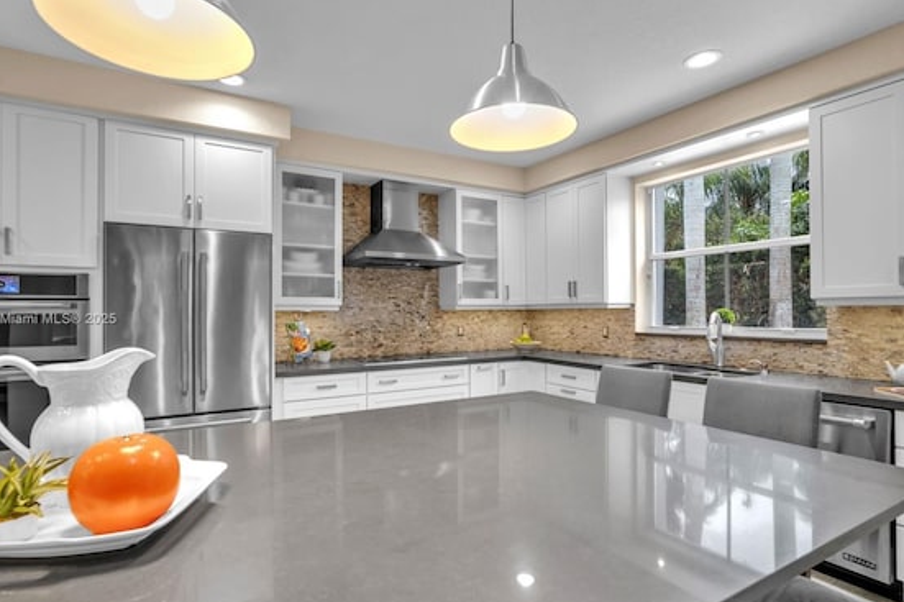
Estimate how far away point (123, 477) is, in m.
0.735
